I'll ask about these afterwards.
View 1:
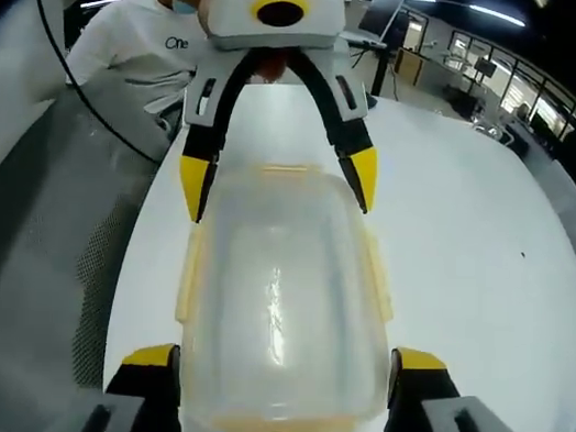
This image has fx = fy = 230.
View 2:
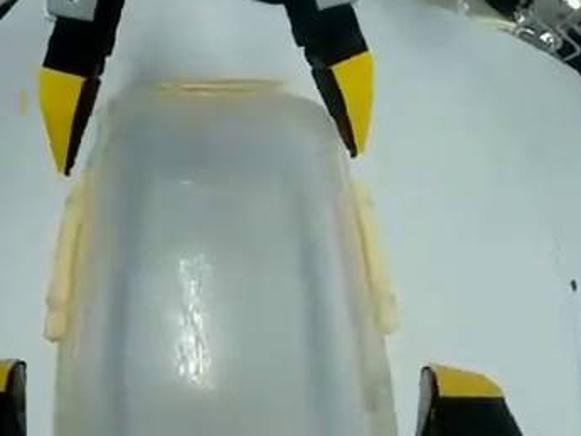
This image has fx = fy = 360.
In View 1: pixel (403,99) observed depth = 109.8 in.
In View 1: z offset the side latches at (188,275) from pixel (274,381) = 2.4 in.
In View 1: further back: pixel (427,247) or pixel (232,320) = Pixel (427,247).
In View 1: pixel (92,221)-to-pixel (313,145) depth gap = 5.5 in.
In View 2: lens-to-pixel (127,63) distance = 10.3 in.
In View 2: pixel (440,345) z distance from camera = 7.8 in.
